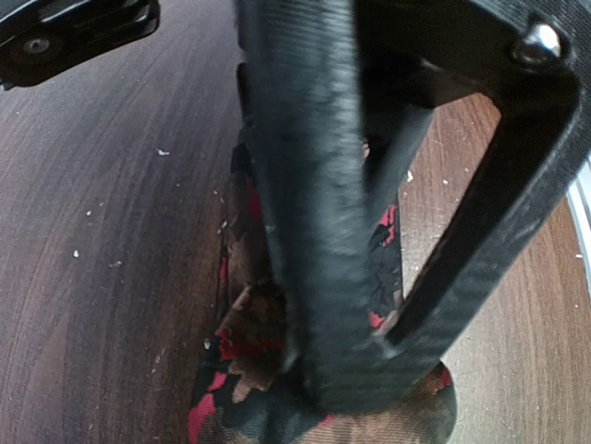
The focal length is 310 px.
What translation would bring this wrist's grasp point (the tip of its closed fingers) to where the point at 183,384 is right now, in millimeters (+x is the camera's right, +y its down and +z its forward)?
(-46, 4, 9)

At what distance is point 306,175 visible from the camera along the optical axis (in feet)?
0.10

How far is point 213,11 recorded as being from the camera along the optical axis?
217 mm

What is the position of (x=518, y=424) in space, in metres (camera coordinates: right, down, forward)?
(0.096, 0.086, 0.098)

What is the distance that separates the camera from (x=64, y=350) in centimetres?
10.1

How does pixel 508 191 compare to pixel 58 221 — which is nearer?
pixel 508 191

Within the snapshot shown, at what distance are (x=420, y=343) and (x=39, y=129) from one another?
0.24 metres

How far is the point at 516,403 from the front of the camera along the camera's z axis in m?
0.10

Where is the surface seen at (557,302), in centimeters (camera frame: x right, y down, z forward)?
(13.4, 3.7, 12.3)

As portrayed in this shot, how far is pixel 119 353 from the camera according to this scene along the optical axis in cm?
10.4

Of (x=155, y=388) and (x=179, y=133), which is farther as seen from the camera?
(x=179, y=133)

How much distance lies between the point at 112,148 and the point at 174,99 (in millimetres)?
47

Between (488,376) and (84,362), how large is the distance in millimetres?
171

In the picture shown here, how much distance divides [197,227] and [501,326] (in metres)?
0.14

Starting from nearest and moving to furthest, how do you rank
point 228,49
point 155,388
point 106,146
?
point 155,388 → point 106,146 → point 228,49

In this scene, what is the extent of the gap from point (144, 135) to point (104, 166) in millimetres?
28

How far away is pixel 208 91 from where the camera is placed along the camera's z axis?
0.550 ft

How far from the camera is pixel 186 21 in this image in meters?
0.21

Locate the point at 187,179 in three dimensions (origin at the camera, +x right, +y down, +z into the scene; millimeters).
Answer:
(-55, -24, 140)

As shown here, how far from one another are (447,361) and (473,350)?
0.045ft

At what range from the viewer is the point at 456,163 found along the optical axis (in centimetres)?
15.5

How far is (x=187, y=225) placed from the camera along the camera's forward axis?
0.13 m

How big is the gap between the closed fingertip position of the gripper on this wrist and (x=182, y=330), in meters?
0.05

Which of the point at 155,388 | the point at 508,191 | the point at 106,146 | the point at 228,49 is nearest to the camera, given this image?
the point at 508,191

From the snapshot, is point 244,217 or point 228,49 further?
point 228,49

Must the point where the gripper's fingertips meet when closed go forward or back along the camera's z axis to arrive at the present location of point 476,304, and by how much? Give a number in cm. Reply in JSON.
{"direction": "back", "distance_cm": 4.9}

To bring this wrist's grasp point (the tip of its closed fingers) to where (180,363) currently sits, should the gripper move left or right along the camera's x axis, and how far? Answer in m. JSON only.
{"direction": "left", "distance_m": 0.048}
